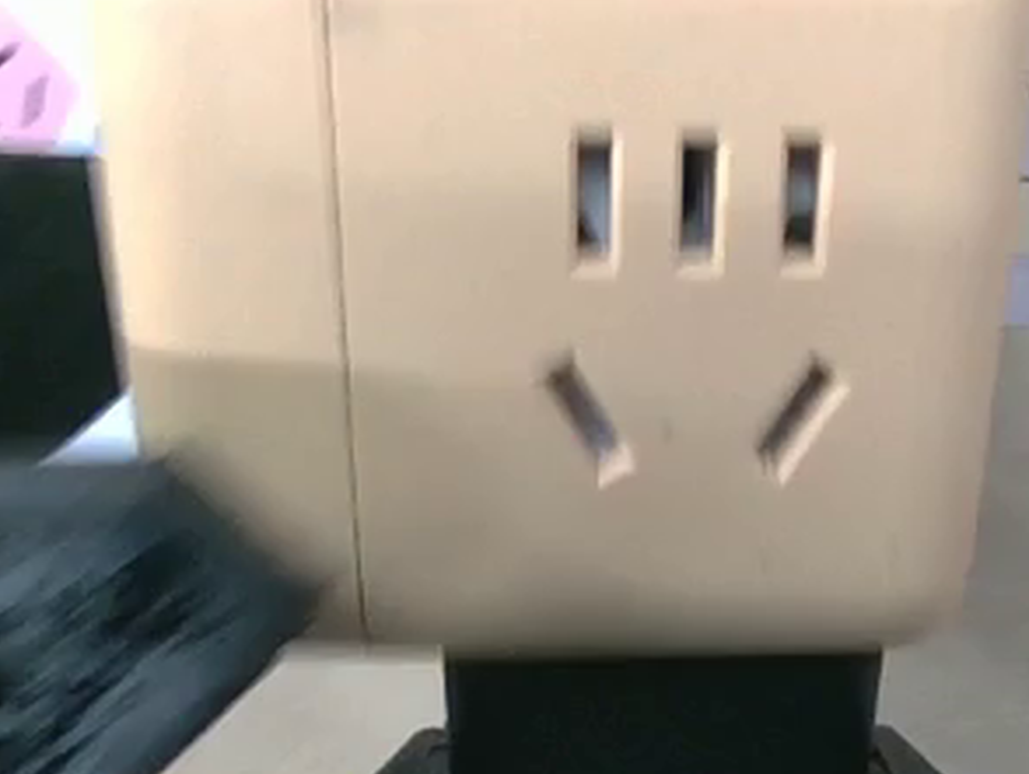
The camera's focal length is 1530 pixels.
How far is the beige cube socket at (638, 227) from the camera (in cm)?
9.2
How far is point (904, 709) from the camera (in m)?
0.215
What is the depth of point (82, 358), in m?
0.143
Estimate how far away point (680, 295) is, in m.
0.094
